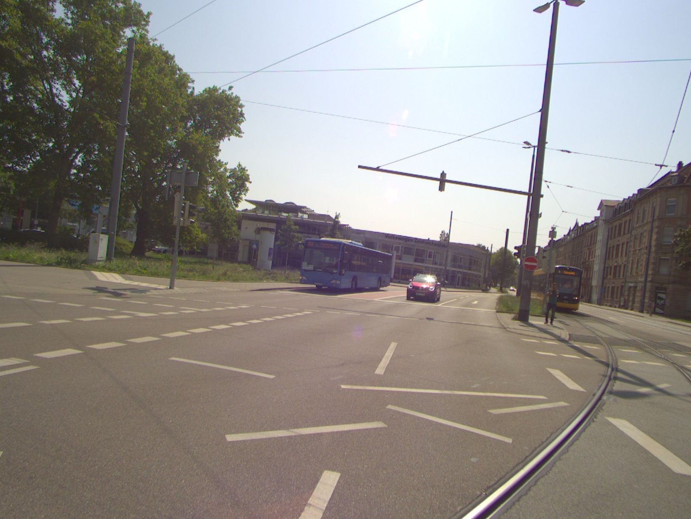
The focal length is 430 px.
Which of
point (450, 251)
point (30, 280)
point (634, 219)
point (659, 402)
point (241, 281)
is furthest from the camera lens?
point (450, 251)

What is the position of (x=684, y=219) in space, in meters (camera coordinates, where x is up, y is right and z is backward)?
(4.61, 40.51, -49.84)

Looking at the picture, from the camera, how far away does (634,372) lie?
889 cm

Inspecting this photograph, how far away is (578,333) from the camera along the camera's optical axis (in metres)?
15.8

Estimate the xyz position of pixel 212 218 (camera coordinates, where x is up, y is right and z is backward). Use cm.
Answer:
(237, -799, -2600)

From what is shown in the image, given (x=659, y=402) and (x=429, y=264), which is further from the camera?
(x=429, y=264)

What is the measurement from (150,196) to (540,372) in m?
34.2

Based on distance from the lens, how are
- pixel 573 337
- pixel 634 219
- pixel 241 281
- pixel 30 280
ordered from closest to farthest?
pixel 30 280
pixel 573 337
pixel 241 281
pixel 634 219

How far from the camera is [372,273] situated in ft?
96.9

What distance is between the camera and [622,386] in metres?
7.26

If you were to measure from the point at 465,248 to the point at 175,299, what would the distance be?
6986cm

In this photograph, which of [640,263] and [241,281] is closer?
[241,281]

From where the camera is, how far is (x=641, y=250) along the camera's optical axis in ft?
187

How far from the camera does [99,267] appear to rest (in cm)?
1824

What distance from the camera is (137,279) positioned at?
55.7 feet

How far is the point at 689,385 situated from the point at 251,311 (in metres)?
10.2

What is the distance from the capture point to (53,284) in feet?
41.1

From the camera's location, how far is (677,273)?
49.8 metres

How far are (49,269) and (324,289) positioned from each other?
14.1m

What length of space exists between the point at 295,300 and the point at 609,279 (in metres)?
71.1

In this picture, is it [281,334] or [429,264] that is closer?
[281,334]

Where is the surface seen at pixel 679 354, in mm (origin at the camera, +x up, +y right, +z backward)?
(-2902, 10604, -13112)

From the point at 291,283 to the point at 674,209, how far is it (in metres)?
54.6
